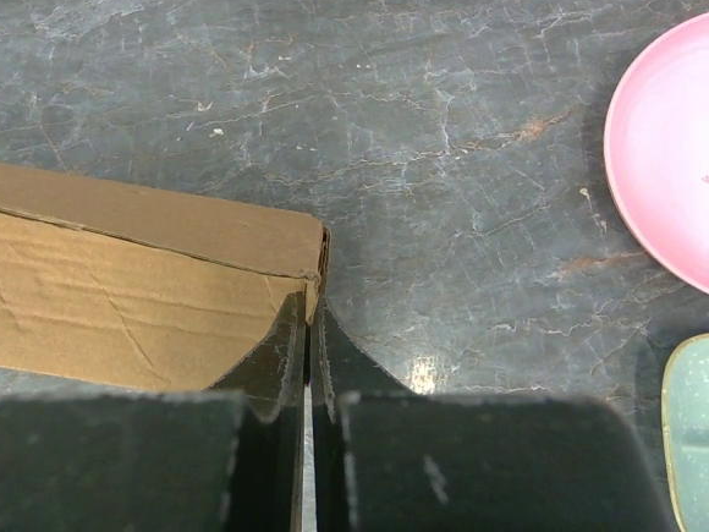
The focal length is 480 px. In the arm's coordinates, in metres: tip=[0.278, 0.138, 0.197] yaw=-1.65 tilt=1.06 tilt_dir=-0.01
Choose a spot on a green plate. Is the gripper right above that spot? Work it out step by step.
Green plate: pixel (686, 379)
Going straight down, the gripper lands at: (346, 319)
Error right in the picture ≈ 0.205 m
Error up in the picture ≈ -0.040 m
Picture right, in the arm's axes = (cos(yaw), sin(yaw)) = (cos(-1.65), sin(-1.65)) = (-0.079, -0.997)
Picture up, in the arm's axes = (-sin(yaw), cos(yaw)) = (0.997, -0.079)
Move = error right × picture right + error up × picture up = 0.205 × (-0.079, -0.997) + (-0.040) × (0.997, -0.079) = (-0.056, -0.201) m
Goal = tip + move = (0.278, 0.138) + (-0.056, -0.201) = (0.222, -0.063) m
Distance to move = √((-0.056)² + (-0.201)²) = 0.209 m
Lined up (within 0.02 m)? 0.209 ≥ 0.02, so no
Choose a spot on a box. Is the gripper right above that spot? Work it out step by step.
Box: pixel (69, 275)
Going straight down, the gripper lands at: (346, 319)
Error right in the picture ≈ -0.079 m
Error up in the picture ≈ 0.012 m
Picture right, in the arm's axes = (cos(yaw), sin(yaw)) = (cos(-1.65), sin(-1.65)) = (-0.079, -0.997)
Picture up, in the arm's axes = (-sin(yaw), cos(yaw)) = (0.997, -0.079)
Move = error right × picture right + error up × picture up = -0.079 × (-0.079, -0.997) + 0.012 × (0.997, -0.079) = (0.018, 0.078) m
Goal = tip + move = (0.278, 0.138) + (0.018, 0.078) = (0.296, 0.216) m
Distance to move = √(0.018² + 0.078²) = 0.080 m
Lined up (within 0.02 m)? 0.080 ≥ 0.02, so no
